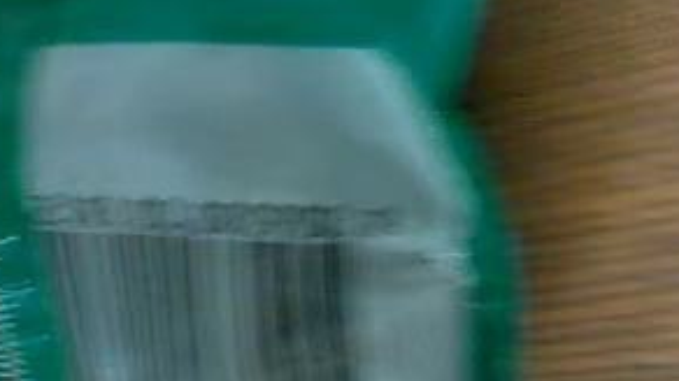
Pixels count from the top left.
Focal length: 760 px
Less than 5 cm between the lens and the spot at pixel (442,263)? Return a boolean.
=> False
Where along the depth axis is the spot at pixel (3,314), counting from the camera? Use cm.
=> I'd estimate 10 cm.
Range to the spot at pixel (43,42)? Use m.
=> Close to 0.09 m.
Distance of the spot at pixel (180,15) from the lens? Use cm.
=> Roughly 9 cm.
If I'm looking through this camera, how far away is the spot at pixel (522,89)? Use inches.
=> It's 3 in away.
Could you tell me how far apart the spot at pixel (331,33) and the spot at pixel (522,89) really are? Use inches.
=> Looks like 1 in.
